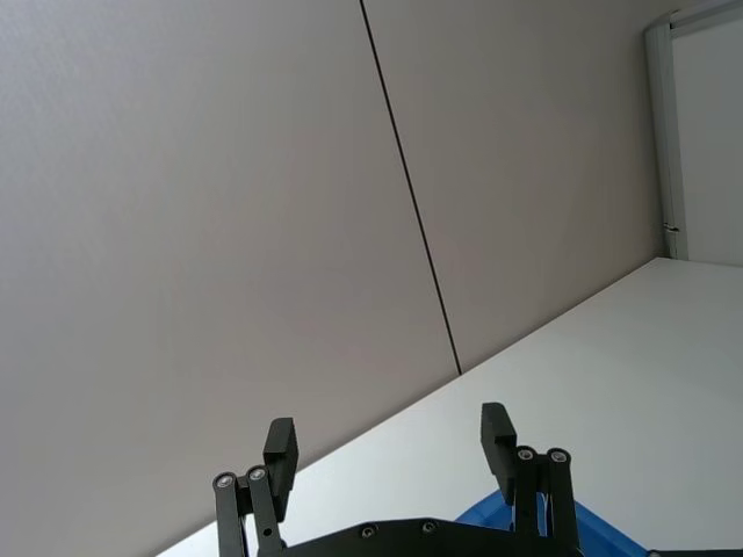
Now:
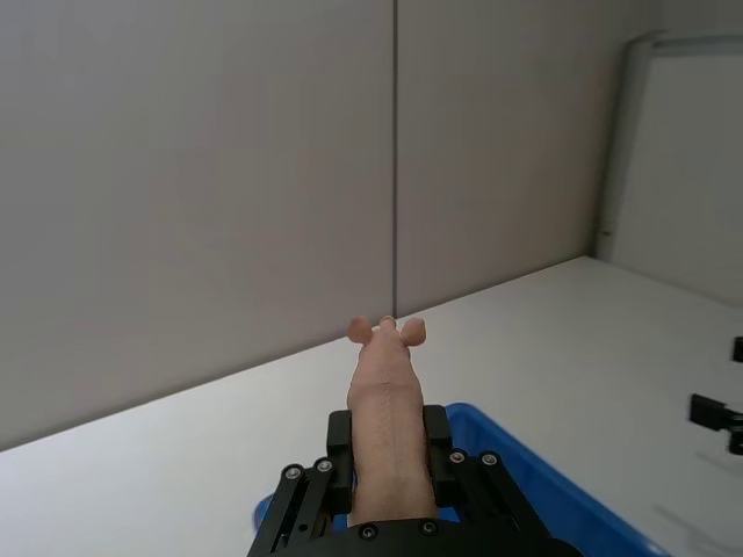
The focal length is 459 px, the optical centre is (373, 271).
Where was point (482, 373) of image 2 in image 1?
[558, 421]
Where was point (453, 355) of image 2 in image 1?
[525, 406]
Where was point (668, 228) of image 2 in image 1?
out of view
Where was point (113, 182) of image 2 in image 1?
[160, 316]
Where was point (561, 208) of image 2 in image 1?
[615, 216]
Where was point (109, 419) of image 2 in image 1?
[200, 532]
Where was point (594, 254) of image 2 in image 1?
[669, 254]
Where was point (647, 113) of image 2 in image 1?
[683, 96]
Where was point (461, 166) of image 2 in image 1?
[491, 207]
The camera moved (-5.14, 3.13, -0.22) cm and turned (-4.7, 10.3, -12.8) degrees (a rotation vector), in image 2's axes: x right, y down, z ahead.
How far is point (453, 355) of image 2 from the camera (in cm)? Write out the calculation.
Same point in image 1: (525, 406)
Lens distortion: small
Corrected for the turn = (525, 406) rotated by (4.7, -10.3, 12.8) degrees = (409, 382)
Shift in x = 409 - 453 = -44 px
Pixels from centre = 409 - 373 = 36 px
Depth = (focal length * move right - pixels from centre * move ahead) / shift = (459 * (-5.14) - 36 * (-0.22)) / (-44) = (-2359.26 - (-7.92)) / (-44) = -2351.34 / (-44) = 53.4 cm
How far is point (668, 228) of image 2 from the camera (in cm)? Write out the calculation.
Same point in image 1: out of view, so can't triangulate
Depth by eye ≈ 71.3 cm
